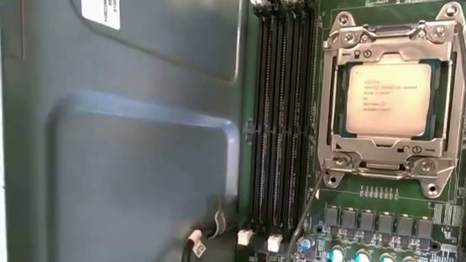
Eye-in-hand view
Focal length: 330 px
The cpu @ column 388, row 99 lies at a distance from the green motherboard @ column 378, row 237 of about 7.8 cm.
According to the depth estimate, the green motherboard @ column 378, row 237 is 19.3 cm from the camera.
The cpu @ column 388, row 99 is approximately 4.3 cm in width.
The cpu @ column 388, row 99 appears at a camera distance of 17.8 cm.
